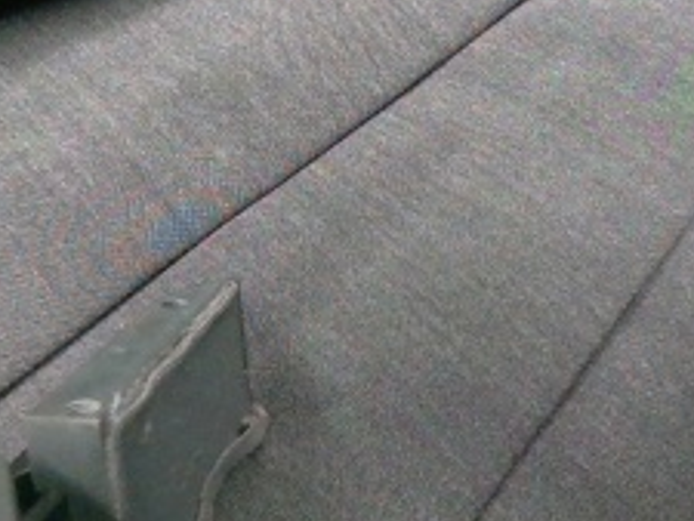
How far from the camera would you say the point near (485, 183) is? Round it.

around 5 inches

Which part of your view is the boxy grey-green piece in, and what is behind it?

The boxy grey-green piece is at the lower left, with the grey fabric surface behind it.

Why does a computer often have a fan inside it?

The fan moves air through the computer to carry heat away from parts such as the processor.

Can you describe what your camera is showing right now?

I see a close, slightly blurry view of a grey fabric surface crossed by dark diagonal lines that look like seams or gaps. A boxy grey-green piece, probably part of my gripper, sticks into the lower left. No other separate objects are clearly visible.

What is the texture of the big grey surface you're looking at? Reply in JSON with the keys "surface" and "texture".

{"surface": "large grey surface", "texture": "woven, flecked fabric"}

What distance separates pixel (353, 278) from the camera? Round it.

around 5 inches

